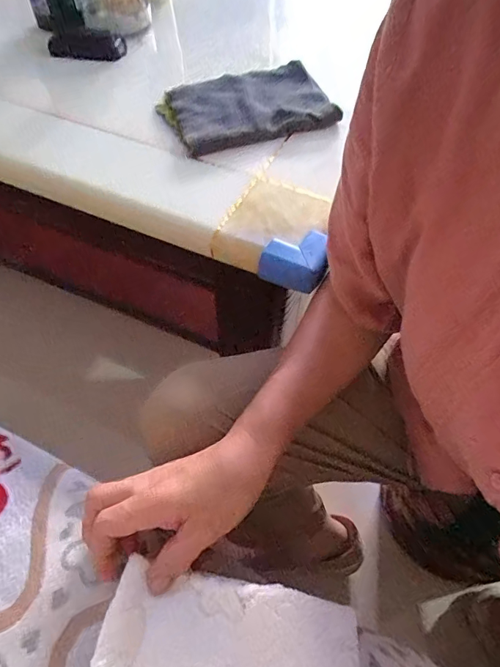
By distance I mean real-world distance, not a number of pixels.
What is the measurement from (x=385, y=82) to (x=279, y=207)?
25.9cm

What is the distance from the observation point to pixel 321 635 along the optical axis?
0.29 metres

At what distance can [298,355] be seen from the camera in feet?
1.27

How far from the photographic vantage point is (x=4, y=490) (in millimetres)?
384

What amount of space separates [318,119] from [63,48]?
1.473 feet

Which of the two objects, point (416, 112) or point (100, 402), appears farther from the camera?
point (100, 402)

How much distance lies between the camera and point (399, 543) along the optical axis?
761mm

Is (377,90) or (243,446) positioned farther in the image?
(243,446)

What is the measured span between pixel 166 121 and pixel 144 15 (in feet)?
0.96

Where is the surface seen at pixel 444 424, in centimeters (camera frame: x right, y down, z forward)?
(13.5, 6.3, 30.2)

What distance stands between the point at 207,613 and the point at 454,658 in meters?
0.57

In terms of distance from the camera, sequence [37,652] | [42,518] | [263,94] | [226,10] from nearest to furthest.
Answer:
[37,652], [42,518], [263,94], [226,10]

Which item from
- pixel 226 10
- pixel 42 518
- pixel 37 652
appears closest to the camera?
pixel 37 652

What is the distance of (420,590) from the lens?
723 millimetres

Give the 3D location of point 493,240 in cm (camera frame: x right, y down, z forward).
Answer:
(12.2, -4.6, 21.9)

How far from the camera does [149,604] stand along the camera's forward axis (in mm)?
313

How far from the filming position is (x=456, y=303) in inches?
10.00

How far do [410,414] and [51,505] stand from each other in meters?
0.34

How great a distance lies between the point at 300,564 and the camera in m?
0.65

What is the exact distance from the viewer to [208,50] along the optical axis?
1076mm

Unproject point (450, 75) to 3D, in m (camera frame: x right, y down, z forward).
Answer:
(0.095, -0.122, 0.207)

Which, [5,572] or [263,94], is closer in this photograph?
[5,572]

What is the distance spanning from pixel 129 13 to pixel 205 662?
2.927 feet
